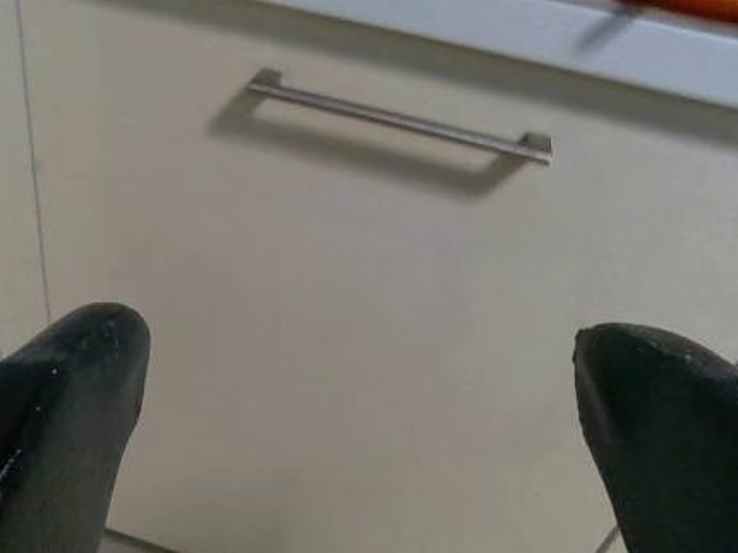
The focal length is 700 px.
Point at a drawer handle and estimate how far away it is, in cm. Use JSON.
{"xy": [400, 119], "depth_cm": 43.5}
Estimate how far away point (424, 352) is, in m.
0.562
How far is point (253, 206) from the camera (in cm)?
51.4
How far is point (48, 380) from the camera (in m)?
0.074
